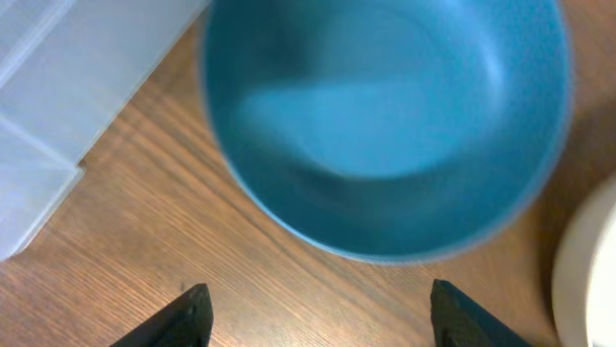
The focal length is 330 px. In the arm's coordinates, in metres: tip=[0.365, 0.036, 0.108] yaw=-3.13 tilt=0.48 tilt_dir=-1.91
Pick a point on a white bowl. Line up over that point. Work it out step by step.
White bowl: at (585, 315)
Spot straight below the gripper: (282, 239)
Offset right in the image ≈ 0.170 m
Offset up in the image ≈ -0.039 m
Image right, in the arm's axes = (cos(yaw), sin(yaw)) = (cos(-3.13), sin(-3.13)) = (-1.000, -0.012)
Image up, in the arm's axes = (-sin(yaw), cos(yaw)) = (0.012, -1.000)
Move = offset right × image right + offset up × image up = 0.170 × (-1.000, -0.012) + (-0.039) × (0.012, -1.000) = (-0.170, 0.037) m
Target = tip + move = (0.365, 0.036) + (-0.170, 0.037) = (0.195, 0.073) m
Distance to move = √((-0.170)² + 0.037²) = 0.174 m
Lined up to begin with (within 0.02 m)? 0.174 ≥ 0.02, so no
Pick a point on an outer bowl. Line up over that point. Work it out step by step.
Outer bowl: at (389, 102)
Spot straight below the gripper: (282, 239)
Offset right in the image ≈ 0.072 m
Offset up in the image ≈ 0.090 m
Image right, in the arm's axes = (cos(yaw), sin(yaw)) = (cos(-3.13), sin(-3.13)) = (-1.000, -0.012)
Image up, in the arm's axes = (-sin(yaw), cos(yaw)) = (0.012, -1.000)
Move = offset right × image right + offset up × image up = 0.072 × (-1.000, -0.012) + 0.090 × (0.012, -1.000) = (-0.071, -0.091) m
Target = tip + move = (0.365, 0.036) + (-0.071, -0.091) = (0.294, -0.055) m
Distance to move = √((-0.071)² + (-0.091)²) = 0.115 m
Lined up to begin with (within 0.02 m)? 0.115 ≥ 0.02, so no
